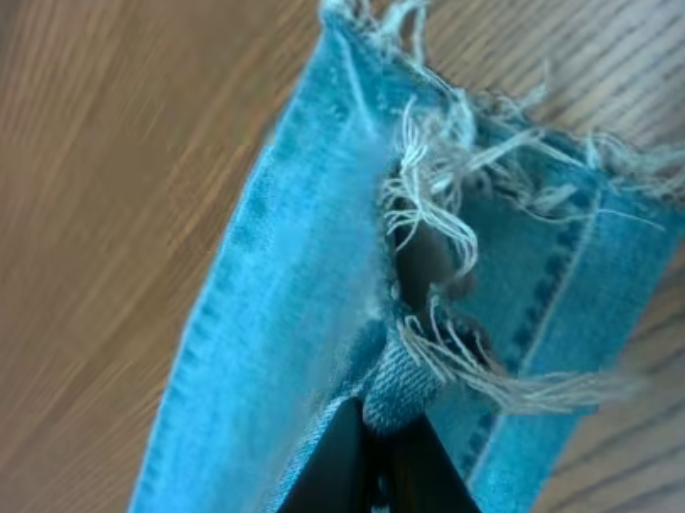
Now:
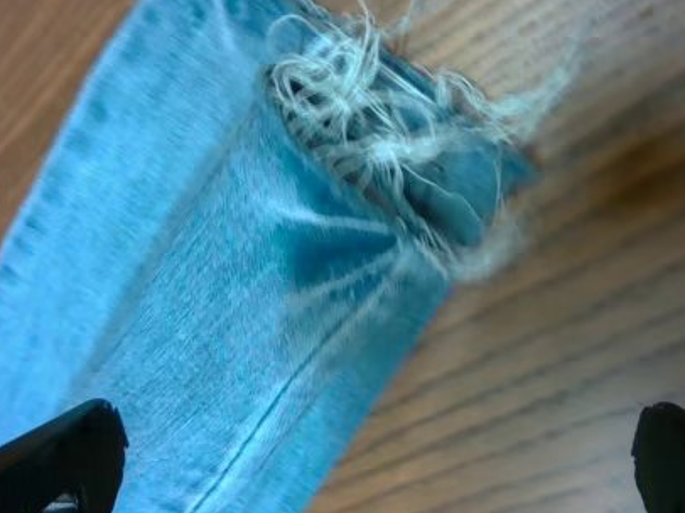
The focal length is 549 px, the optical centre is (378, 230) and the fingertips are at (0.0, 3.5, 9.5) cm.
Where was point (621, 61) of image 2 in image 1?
out of view
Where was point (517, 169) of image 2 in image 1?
out of view
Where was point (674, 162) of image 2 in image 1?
out of view
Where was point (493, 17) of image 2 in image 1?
[634, 68]
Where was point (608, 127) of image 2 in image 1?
out of view
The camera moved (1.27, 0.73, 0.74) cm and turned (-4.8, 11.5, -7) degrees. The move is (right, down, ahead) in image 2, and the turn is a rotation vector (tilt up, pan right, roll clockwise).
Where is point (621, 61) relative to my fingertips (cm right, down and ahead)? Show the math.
Match in image 1: out of view, so can't triangulate
Estimated depth ≈ 12.8 cm
Right of the camera = (x - centre x) * depth / focal length = (621 - 378) * 12.8 / 549 = 5.7 cm
Down from the camera = (y - centre y) * depth / focal length = (61 - 230) * 12.8 / 549 = -3.9 cm
From the fingertips = (right, down, depth) - fingertips = (5.7, -3.9, 12.8) - (0.0, 3.5, 9.5) = (5.7, -7.4, 3.3) cm
Between the fingers? no
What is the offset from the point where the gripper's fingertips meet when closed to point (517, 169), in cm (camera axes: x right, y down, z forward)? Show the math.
Match in image 1: out of view, so can't triangulate
Estimated depth ≈ 14.2 cm
Right of the camera = (x - centre x) * depth / focal length = (517 - 378) * 14.2 / 549 = 3.6 cm
Down from the camera = (y - centre y) * depth / focal length = (169 - 230) * 14.2 / 549 = -1.6 cm
From the fingertips = (right, down, depth) - fingertips = (3.6, -1.6, 14.2) - (0.0, 3.5, 9.5) = (3.6, -5.1, 4.7) cm
Between the fingers? no
